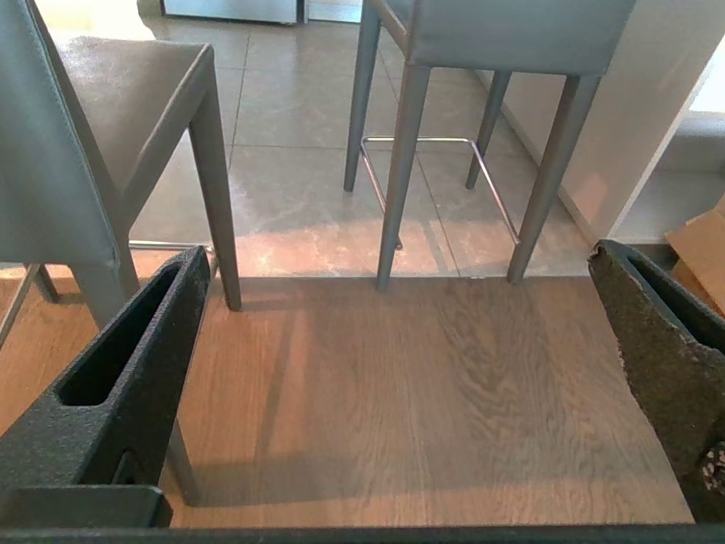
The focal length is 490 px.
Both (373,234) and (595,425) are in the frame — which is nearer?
(595,425)

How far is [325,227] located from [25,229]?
3.089 ft

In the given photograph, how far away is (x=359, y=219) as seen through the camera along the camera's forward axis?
133.4 centimetres

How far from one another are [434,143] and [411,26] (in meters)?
0.92

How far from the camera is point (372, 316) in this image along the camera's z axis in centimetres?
109.0

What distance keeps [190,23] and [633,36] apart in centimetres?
190.3

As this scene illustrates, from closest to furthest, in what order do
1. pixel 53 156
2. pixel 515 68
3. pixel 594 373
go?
pixel 53 156 < pixel 515 68 < pixel 594 373

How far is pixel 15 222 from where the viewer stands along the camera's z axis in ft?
1.21

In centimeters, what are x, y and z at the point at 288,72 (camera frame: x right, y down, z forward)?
(-29.7, -79.5, 194.4)

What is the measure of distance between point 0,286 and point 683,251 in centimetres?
155.3

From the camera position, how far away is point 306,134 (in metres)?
1.62

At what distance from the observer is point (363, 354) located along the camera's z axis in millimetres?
1015

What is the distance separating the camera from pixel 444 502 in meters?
0.81

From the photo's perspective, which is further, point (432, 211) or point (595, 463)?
point (432, 211)

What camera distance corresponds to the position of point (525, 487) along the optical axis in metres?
0.84

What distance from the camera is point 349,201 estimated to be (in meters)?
1.39

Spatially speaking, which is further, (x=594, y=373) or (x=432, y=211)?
(x=432, y=211)

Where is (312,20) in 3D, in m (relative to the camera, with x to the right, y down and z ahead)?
(-0.246, -1.229, 2.376)

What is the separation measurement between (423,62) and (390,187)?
0.25 meters

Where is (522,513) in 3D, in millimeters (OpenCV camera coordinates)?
(272, 410, 810)

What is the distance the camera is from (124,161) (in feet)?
1.50

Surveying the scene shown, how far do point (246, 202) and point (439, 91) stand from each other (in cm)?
105.9

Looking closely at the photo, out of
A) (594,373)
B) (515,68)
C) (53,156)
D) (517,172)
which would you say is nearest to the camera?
(53,156)
